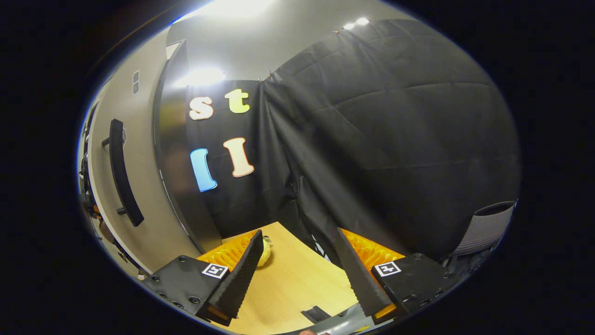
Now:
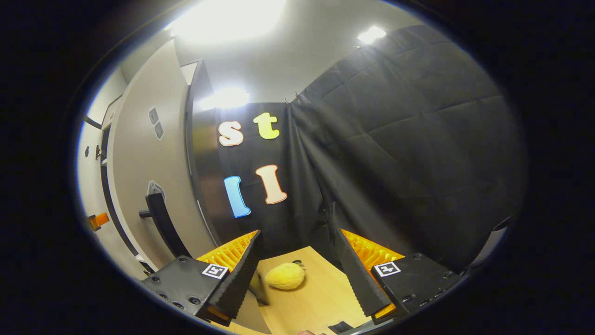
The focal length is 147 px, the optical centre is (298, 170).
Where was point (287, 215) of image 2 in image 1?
[255, 189]
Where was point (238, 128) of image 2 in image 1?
[209, 103]
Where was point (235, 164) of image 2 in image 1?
[203, 138]
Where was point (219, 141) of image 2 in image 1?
[188, 115]
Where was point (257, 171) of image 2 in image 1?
[225, 143]
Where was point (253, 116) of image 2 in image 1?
[225, 92]
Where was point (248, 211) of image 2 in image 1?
[214, 184]
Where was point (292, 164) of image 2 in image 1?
[260, 138]
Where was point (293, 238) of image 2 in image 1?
[260, 213]
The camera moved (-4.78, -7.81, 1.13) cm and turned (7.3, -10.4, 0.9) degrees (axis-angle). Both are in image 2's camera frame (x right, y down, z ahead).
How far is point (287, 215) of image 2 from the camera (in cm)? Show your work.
In image 1: (255, 189)
Lens distortion: too large to triangulate
Depth ≈ 107.9 cm
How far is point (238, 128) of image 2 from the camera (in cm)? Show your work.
In image 1: (209, 103)
Lens distortion: too large to triangulate
Depth ≈ 100.9 cm
